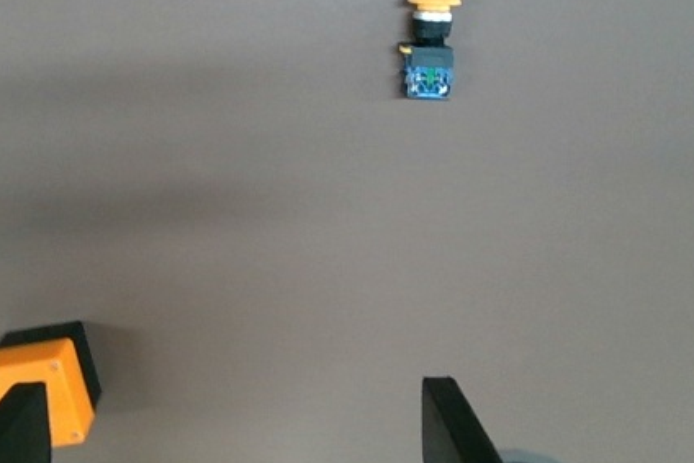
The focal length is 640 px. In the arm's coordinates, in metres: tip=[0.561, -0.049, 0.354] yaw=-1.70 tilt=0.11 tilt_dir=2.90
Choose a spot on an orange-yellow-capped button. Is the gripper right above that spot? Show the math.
Orange-yellow-capped button: at (429, 51)
Spot straight below the gripper: (264, 133)
Gap right in the picture: about 0.125 m
Gap up in the picture: about 0.066 m
Picture right, in the arm's axes = (cos(yaw), sin(yaw)) = (cos(-1.70), sin(-1.70)) = (-0.129, -0.992)
Picture up, in the arm's axes = (-sin(yaw), cos(yaw)) = (0.992, -0.129)
Move = gap right * picture right + gap up * picture up = 0.125 * (-0.129, -0.992) + 0.066 * (0.992, -0.129) = (0.049, -0.133) m
Goal = tip + move = (0.561, -0.049) + (0.049, -0.133) = (0.610, -0.182) m
Length of the move = sqrt(0.049^2 + (-0.133)^2) = 0.142 m
Lined up (within 0.02 m)? 0.142 >= 0.02, so no
